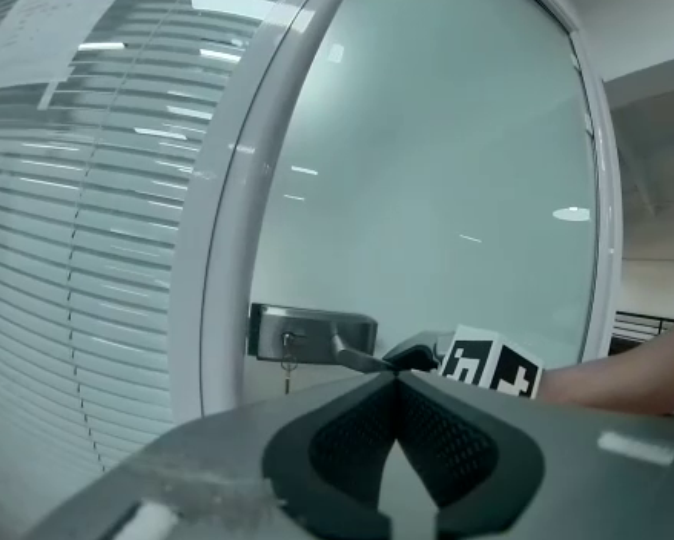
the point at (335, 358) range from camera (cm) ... 27.4
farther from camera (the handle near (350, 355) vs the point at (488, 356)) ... handle near (350, 355)
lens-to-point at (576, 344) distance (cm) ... 46.3
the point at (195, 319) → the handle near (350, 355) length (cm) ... 16.6
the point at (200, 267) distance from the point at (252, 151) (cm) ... 11.3
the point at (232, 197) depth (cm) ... 19.7
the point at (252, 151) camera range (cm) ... 19.7
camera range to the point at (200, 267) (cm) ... 19.5
